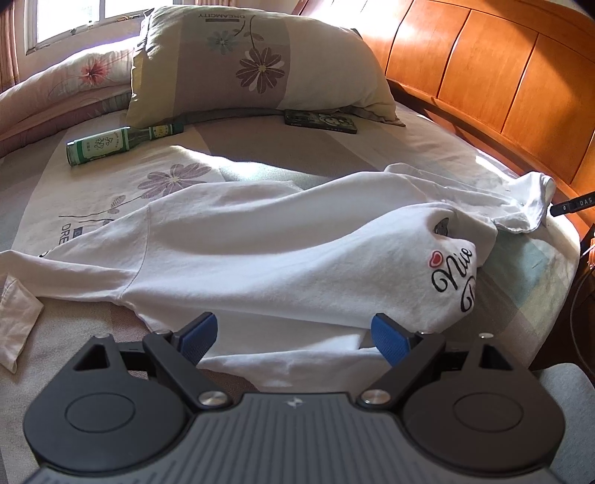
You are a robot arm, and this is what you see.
What is the depth value of the spot at 389,122 in inches?
25.4
How far does the camera sit from the bed at 335,149 in inches?
19.2
what depth is the spot at 164,264 at
In inches, please.
9.0
From this vantage point, how far off is the white shirt at 260,253 in inches?
9.1
Let me know the depth of the spot at 373,27. In inches, please.
33.5
Has the spot at 311,133 got more than 10 inches of space between it and the camera?
Yes.
